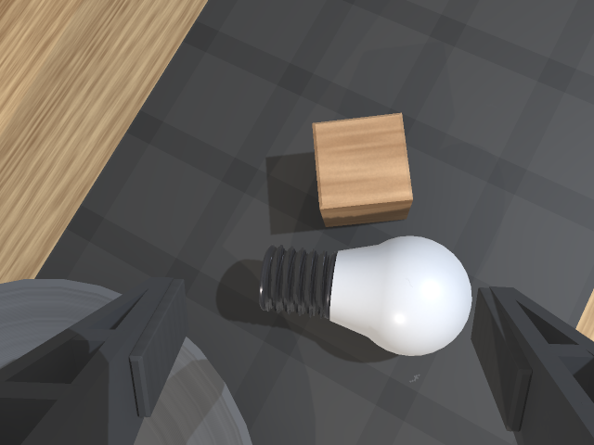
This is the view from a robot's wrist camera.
Could you figure out which of the surface at (87, 65) and the cube located at (362, 170) is farther away? Answer: the surface at (87, 65)
Which is the more faraway one, the bulb located at (375, 291) or the surface at (58, 162)? Answer: the surface at (58, 162)
Given 40 cm, is the surface at (473, 105) nearer the camera than that? (Y/N) Answer: Y
